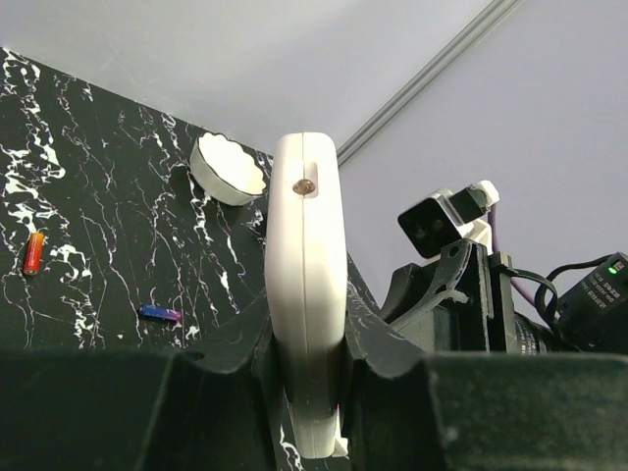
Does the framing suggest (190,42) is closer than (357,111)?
Yes

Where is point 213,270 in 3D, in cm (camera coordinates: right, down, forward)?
(-13.7, 4.2, 51.3)

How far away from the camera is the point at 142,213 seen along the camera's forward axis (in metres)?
0.483

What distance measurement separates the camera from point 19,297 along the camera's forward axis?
1.054 ft

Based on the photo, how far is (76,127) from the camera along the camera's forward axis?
0.493 meters

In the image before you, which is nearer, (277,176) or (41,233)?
(277,176)

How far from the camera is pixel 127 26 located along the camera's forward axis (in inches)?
20.86

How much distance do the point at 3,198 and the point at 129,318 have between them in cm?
16.5

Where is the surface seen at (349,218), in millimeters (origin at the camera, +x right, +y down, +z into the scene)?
(84, -51, 939)

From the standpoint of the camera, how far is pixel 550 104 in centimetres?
71.0

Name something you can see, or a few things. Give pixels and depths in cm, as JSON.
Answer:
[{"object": "blue battery", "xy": [160, 314], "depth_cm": 40.2}, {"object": "red battery", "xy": [32, 251], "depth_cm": 34.4}]

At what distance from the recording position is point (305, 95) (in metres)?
0.778

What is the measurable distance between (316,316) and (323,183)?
0.029 metres

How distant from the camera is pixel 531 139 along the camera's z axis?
72.2 centimetres

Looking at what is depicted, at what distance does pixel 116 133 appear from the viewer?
541 millimetres

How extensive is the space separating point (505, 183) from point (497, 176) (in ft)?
0.069

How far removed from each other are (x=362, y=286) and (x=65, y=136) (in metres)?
0.575

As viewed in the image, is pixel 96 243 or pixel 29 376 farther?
pixel 96 243
